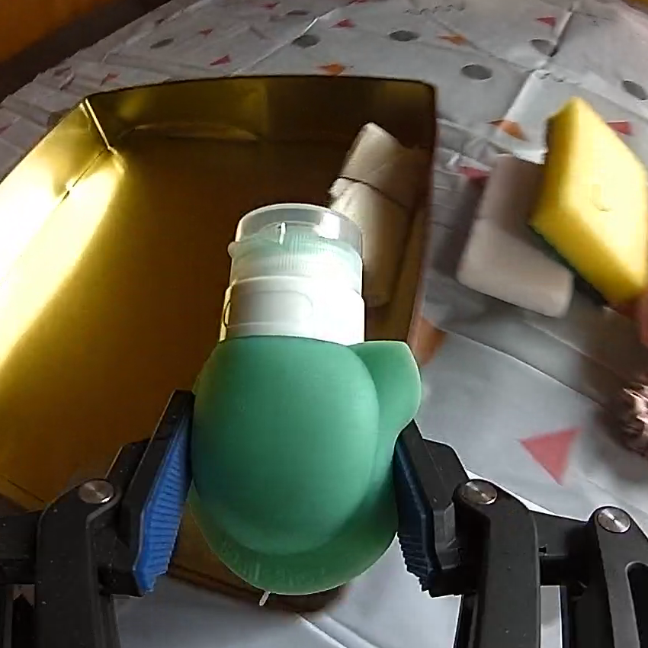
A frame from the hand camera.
1. As the camera sees it, on which side, right or left, is the green squeeze bottle at pixel (x=303, y=408) free to be touched without a sideways swipe also catching the brown scrunchie?
left
2. If the green squeeze bottle at pixel (x=303, y=408) started tipping sideways toward the brown scrunchie, which side of the green squeeze bottle at pixel (x=303, y=408), left or right as the camera sees it, would need a brace?
right
3. If the camera focused exactly on the brown scrunchie, would the green squeeze bottle at pixel (x=303, y=408) be blurred because it lies in front of the focus or behind the focus?
in front of the focus
